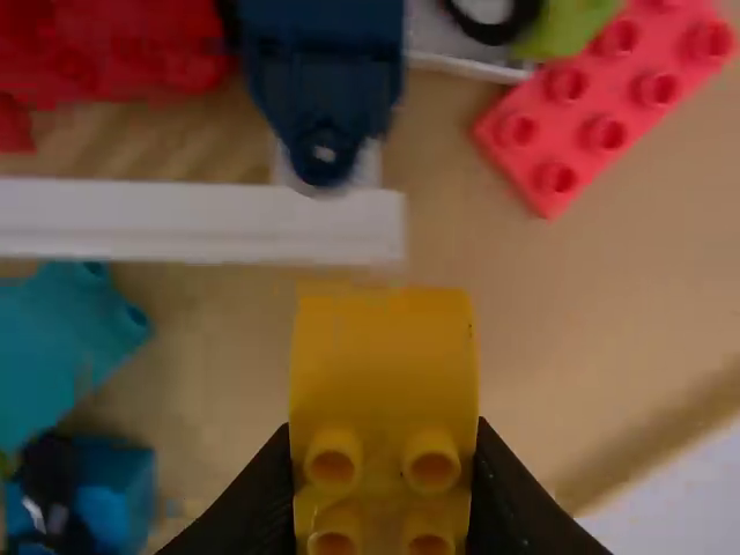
Q: Depth to the red brick @ (607,110), please. (Unit: centimeters) Leave out the unit.
A: 11.4
Q: Depth to the surface at (639,161), please. (Unit: centimeters) Leave out the unit.
A: 12.9
Q: Depth to the surface at (192,438), please. (Unit: centimeters) Leave out the unit.
A: 14.2
Q: Depth to the surface at (465,102), please. (Unit: centimeters) Leave out the unit.
A: 12.4
Q: Depth to the yellow brick @ (385,360), please. (Unit: centimeters) Leave out the unit.
A: 7.5
Q: Depth to the surface at (289,91), please. (Unit: centimeters) Leave out the unit.
A: 9.0
Q: What depth would a depth sensor at the camera report for the surface at (394,353) in centimeters? Leave out the unit.
A: 7.5
Q: What's the as-the-crow-flies distance from the red brick @ (607,110) to the yellow brick @ (385,360) in centimeters? Leave out the unit.
A: 9.0
